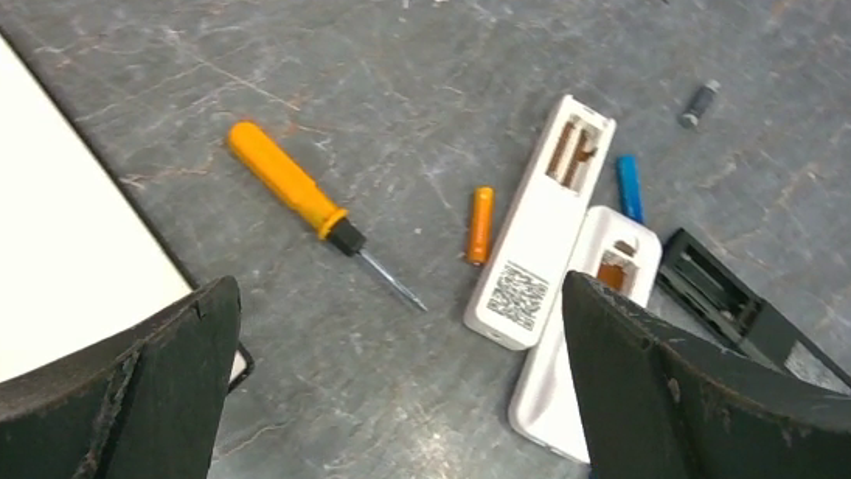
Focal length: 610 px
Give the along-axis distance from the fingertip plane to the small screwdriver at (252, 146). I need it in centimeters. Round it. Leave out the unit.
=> 14
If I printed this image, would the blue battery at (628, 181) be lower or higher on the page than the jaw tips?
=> higher
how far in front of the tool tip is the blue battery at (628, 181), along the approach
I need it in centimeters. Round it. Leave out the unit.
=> 16
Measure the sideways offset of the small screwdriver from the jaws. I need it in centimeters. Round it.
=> 7 left
